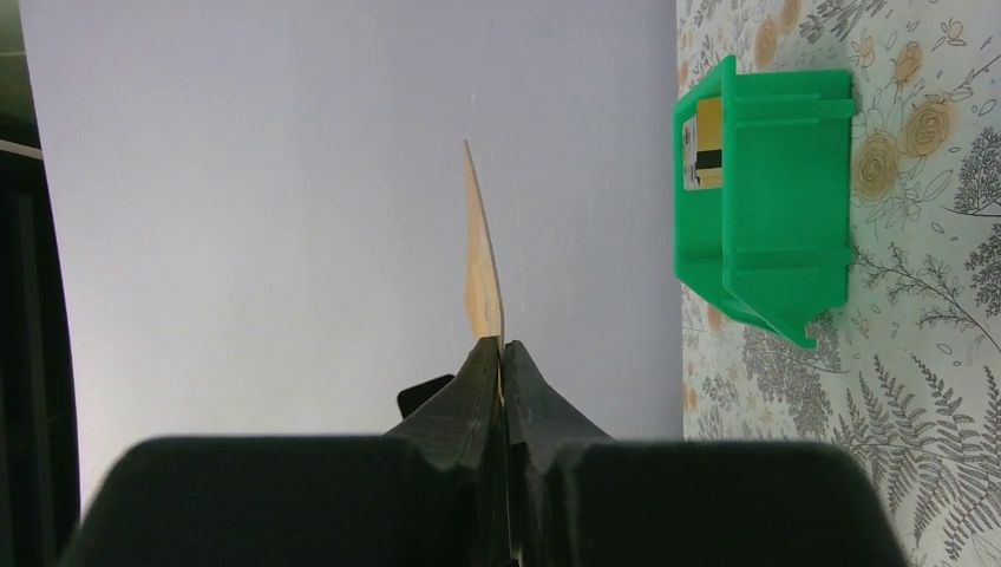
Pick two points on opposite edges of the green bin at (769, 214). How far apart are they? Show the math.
True size ~ 12.5 cm
Opposite edges: (674, 198), (849, 204)
Size in the image = sqrt((849 - 674)**2 + (204 - 198)**2) = 175 px
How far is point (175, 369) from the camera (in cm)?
75.0
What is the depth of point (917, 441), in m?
0.27
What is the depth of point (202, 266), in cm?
73.9
